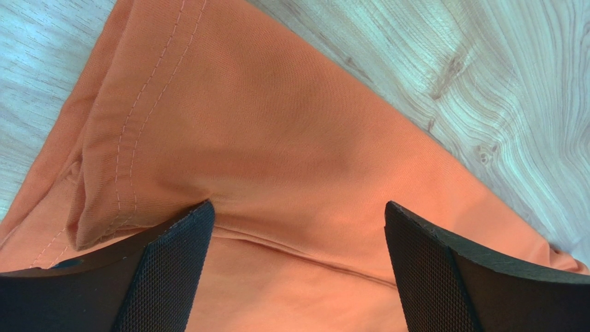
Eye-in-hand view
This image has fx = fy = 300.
**The point at (534,245) is how far from the camera?**
34.5 centimeters

**Determine whether the point at (476,42) or the point at (215,305) is closer to the camera.**
The point at (476,42)

**Give me the direct distance from the point at (217,276) to the point at (534,245).**
36.5 centimeters

**Estimate depth: the point at (475,294).**
7.2 centimeters

**From the camera's point of view, how much farther is the point at (377,315) than the point at (256,269)?**
9.5 centimeters

**Could you work out the distance between the point at (377,315) and the point at (256,269)?**
16.0 centimeters

**In three-dimensional space, how far apart are the point at (215,305) and the point at (476,42)?**
22.2 centimeters

**Estimate how far from the lens the point at (217,276) is.**
17.9 centimeters

